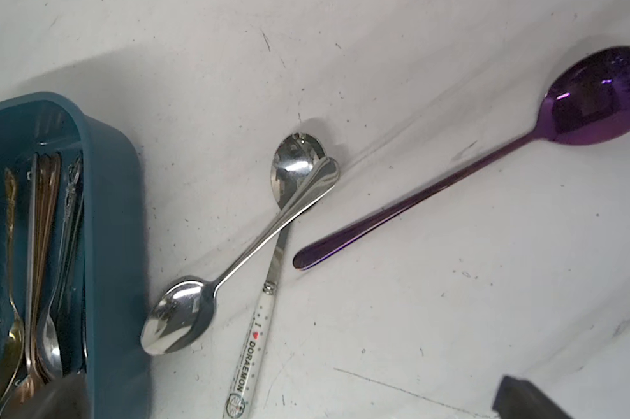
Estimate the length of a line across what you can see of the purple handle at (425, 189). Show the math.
True size ≈ 14.5 cm
Opposite edges: (293, 265), (515, 139)
Size in the image = √((515 − 293)² + (265 − 139)²) = 255 px
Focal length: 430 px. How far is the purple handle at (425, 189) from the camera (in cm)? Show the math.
Depth = focal length × true size / size in the image = 430 × 14.5 / 255 = 24.5 cm
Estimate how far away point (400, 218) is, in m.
0.251
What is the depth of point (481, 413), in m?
0.223
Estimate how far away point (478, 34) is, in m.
0.248
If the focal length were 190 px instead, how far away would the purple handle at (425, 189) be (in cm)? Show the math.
Depth = focal length × true size / size in the image = 190 × 14.5 / 255 = 10.8 cm
